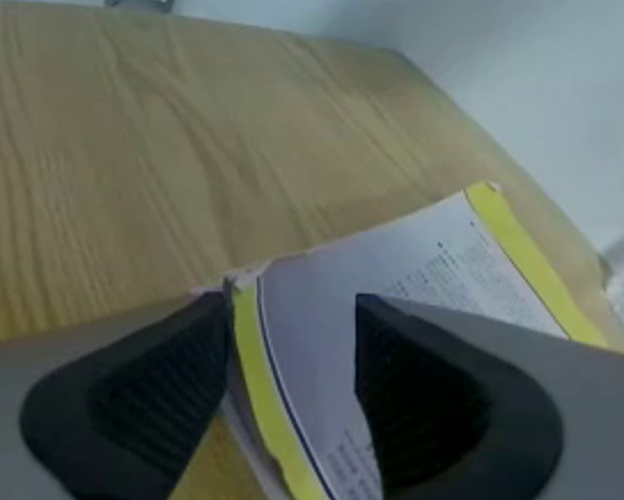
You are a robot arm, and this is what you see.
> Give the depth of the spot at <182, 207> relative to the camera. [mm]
163mm
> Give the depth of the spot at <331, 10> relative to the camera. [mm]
556mm
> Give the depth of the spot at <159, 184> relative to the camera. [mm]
162mm
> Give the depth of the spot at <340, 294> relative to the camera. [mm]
172mm
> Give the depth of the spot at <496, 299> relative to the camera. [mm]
226mm
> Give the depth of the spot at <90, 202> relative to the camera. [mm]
139mm
